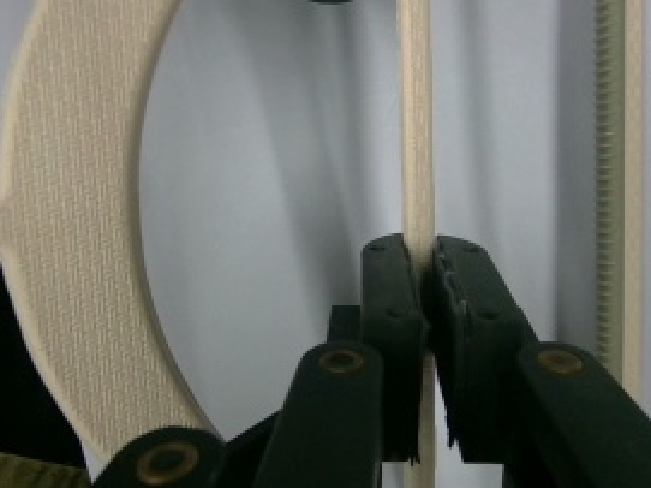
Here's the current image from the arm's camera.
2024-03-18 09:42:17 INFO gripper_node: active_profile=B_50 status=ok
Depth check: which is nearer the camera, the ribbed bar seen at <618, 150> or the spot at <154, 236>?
the ribbed bar seen at <618, 150>

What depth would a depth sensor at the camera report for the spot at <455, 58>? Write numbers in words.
thirteen centimetres

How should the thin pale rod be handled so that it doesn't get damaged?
Grip it gently but firmly, and avoid bending or twisting it.

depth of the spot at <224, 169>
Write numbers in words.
fifteen centimetres

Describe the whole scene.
A pair of black gripper fingers closes around a thin, pale upright rod in front of a plain greyish surface. A wide, curved beige piece with a woven-looking texture is on the left. A straight strip with fine ridges runs up the right side.

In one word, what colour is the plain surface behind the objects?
Grey

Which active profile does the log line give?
The active profile in the log line is B_50.

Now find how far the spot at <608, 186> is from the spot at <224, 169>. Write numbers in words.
ten centimetres

